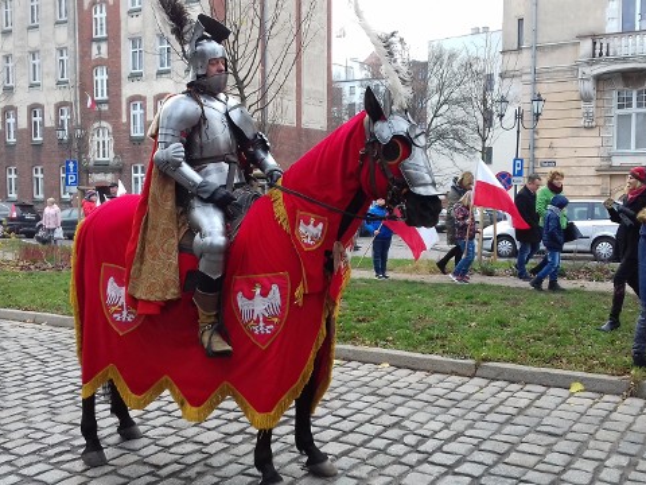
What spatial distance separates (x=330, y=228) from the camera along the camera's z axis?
427 centimetres

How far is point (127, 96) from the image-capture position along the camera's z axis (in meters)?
41.7

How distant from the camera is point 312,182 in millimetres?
4314

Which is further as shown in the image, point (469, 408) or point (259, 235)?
point (469, 408)

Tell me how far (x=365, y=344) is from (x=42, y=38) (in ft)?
139

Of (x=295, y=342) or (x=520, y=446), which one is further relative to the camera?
(x=520, y=446)

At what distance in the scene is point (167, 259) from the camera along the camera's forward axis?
182 inches

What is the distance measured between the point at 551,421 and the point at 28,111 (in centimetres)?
4527

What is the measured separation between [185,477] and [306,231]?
1818mm

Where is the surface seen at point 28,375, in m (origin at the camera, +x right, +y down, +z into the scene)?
(-2.93, 1.32, 7.47)

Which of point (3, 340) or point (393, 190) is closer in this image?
point (393, 190)

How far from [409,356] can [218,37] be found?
3908 millimetres

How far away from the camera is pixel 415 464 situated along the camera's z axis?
194 inches

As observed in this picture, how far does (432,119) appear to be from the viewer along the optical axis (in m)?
45.2

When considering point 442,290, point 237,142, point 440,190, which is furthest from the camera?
point 442,290

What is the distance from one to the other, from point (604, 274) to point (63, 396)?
10358 mm

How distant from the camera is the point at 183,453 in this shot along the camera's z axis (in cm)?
520

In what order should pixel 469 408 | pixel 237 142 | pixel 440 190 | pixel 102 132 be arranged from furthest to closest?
pixel 102 132 > pixel 469 408 > pixel 237 142 > pixel 440 190

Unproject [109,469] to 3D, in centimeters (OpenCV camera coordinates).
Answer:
(-141, 149, 493)

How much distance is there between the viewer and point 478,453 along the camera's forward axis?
5108 mm

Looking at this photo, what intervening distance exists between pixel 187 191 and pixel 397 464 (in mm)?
2252

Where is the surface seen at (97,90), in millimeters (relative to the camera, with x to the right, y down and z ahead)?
(-12919, -8679, 42886)

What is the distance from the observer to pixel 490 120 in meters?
41.4
